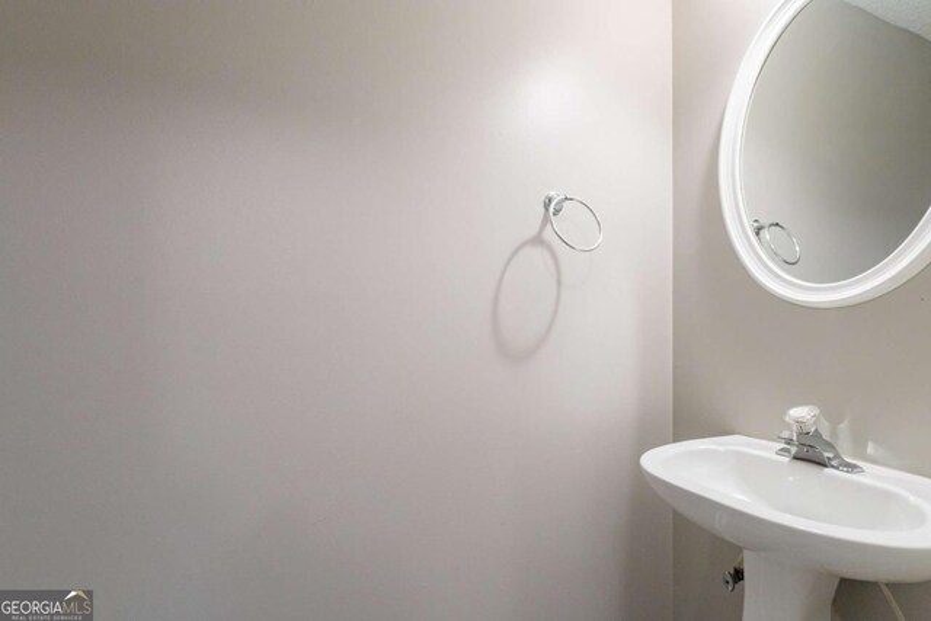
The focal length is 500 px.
Find the distance between the chrome faucet at (812, 441) and the towel ring at (557, 208).
A: 240 cm B: 459 cm C: 66 cm D: 126 cm
C
From point (495, 400), how far is point (220, 140)?
A: 213 cm B: 105 cm C: 150 cm D: 74 cm
D
Tell me if the towel ring at (557, 208) is farther away than the chrome faucet at (812, 441).
A: Yes B: No
A
